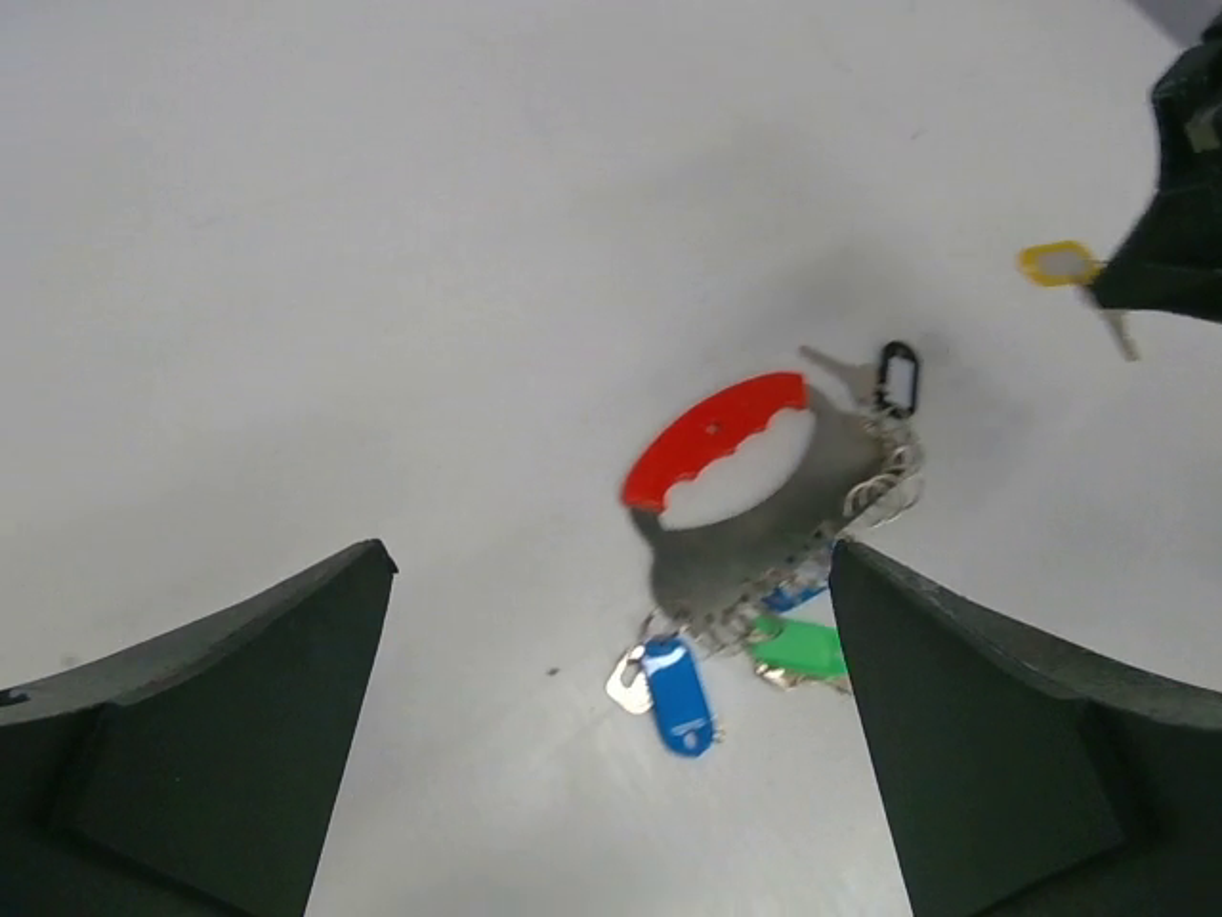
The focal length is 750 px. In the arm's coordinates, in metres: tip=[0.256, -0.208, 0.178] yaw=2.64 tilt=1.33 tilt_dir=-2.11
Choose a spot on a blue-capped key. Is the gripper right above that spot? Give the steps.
Blue-capped key: at (669, 663)
Spot straight below the gripper: (544, 688)
Error right in the image ≈ 0.050 m
Error up in the image ≈ 0.010 m
Image right, in the arm's axes = (cos(yaw), sin(yaw)) = (cos(2.64), sin(2.64)) = (-0.877, 0.481)
Image up, in the arm's axes = (-sin(yaw), cos(yaw)) = (-0.481, -0.877)
Move = error right × image right + error up × image up = 0.050 × (-0.877, 0.481) + 0.010 × (-0.481, -0.877) = (-0.049, 0.015) m
Goal = tip + move = (0.256, -0.208) + (-0.049, 0.015) = (0.207, -0.193) m
Distance to move = √((-0.049)² + 0.015²) = 0.051 m
Lined up (within 0.02 m)? 0.051 ≥ 0.02, so no
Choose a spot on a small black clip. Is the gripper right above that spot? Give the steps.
Small black clip: at (898, 352)
Spot straight below the gripper: (544, 688)
Error right in the image ≈ 0.181 m
Error up in the image ≈ 0.178 m
Image right, in the arm's axes = (cos(yaw), sin(yaw)) = (cos(2.64), sin(2.64)) = (-0.877, 0.481)
Image up, in the arm's axes = (-sin(yaw), cos(yaw)) = (-0.481, -0.877)
Move = error right × image right + error up × image up = 0.181 × (-0.877, 0.481) + 0.178 × (-0.481, -0.877) = (-0.244, -0.069) m
Goal = tip + move = (0.256, -0.208) + (-0.244, -0.069) = (0.012, -0.277) m
Distance to move = √((-0.244)² + (-0.069)²) = 0.254 m
Lined up (within 0.02 m)? 0.254 ≥ 0.02, so no
